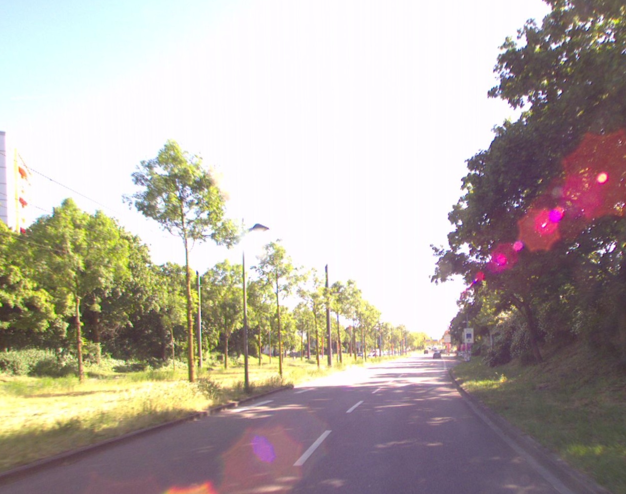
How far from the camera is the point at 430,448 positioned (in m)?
7.02

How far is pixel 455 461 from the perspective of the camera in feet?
20.1

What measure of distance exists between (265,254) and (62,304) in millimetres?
21291

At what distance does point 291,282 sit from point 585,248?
50.5 ft

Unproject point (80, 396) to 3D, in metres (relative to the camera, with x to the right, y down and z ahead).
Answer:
(-8.73, 5.71, 19.57)

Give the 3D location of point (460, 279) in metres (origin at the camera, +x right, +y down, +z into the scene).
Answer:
(7.97, 1.66, 25.59)

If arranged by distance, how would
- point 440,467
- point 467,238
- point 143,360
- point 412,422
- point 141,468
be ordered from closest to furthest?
1. point 440,467
2. point 141,468
3. point 412,422
4. point 467,238
5. point 143,360

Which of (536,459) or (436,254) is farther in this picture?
(436,254)

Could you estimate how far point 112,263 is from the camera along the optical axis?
26772mm

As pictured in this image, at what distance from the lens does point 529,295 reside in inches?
473

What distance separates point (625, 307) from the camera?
11908mm

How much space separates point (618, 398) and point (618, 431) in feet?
10.4

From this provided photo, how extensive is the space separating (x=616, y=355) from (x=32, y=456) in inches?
532

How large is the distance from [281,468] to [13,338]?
42.2 m

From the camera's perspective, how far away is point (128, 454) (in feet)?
25.2

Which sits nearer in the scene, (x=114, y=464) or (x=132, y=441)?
(x=114, y=464)

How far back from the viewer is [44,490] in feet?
19.1

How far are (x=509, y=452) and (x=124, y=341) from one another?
59338 millimetres

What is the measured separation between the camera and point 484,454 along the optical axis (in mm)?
6476

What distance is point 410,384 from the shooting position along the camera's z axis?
21.7 meters

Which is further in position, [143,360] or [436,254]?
[143,360]

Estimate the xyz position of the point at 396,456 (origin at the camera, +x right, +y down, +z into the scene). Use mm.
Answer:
(1205, 2970, 6598)

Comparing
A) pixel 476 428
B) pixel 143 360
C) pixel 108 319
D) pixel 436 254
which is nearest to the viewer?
pixel 476 428
